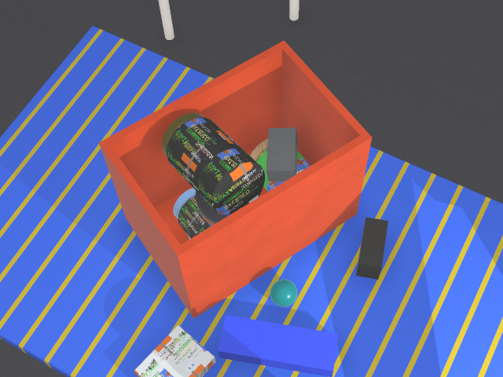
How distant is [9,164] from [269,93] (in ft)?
1.47

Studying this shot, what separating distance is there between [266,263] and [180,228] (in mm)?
153

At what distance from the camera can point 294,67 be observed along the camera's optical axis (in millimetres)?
1120

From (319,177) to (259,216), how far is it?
0.313 ft

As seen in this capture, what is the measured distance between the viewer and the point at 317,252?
1.21 meters

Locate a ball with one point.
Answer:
(283, 293)

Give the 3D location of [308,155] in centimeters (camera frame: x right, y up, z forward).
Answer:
(9.0, 5.3, 125.3)

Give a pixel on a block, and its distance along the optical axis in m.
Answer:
[278,345], 1.105 m

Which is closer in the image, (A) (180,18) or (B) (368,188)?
(B) (368,188)

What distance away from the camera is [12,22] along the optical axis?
7.961 feet

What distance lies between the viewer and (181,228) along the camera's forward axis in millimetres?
1229

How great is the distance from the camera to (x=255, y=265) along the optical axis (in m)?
1.15

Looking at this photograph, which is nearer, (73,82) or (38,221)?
(38,221)

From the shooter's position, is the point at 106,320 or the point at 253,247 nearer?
the point at 253,247

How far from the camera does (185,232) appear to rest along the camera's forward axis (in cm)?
122.5

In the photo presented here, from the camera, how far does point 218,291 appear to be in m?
1.14

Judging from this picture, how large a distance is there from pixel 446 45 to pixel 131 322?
60.21 inches

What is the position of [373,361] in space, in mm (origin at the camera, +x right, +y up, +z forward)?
(172, -245, 1122)

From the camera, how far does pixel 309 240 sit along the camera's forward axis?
1200mm
